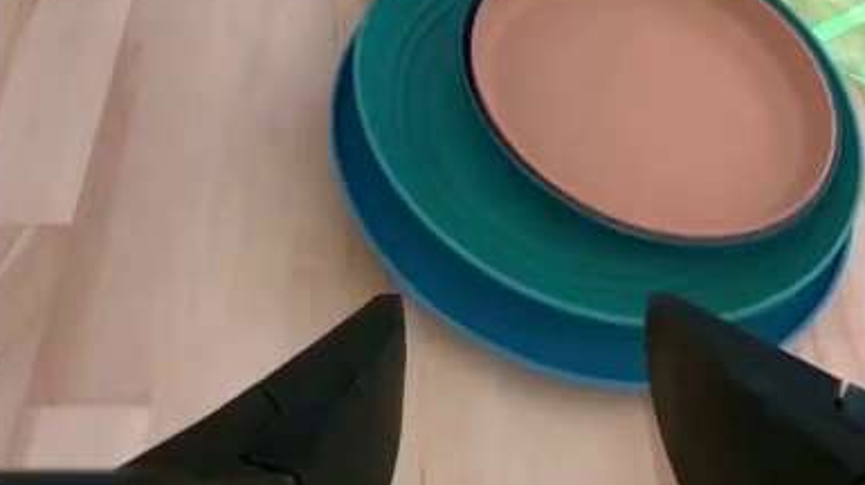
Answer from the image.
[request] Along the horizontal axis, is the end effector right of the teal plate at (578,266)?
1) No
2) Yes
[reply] 1
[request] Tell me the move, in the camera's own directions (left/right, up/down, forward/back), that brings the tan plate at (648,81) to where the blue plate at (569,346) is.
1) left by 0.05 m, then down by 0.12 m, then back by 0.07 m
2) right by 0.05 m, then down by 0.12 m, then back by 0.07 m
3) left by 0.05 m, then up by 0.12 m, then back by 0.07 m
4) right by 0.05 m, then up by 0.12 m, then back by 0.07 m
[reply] 1
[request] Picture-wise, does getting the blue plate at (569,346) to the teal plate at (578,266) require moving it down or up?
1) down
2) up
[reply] 2
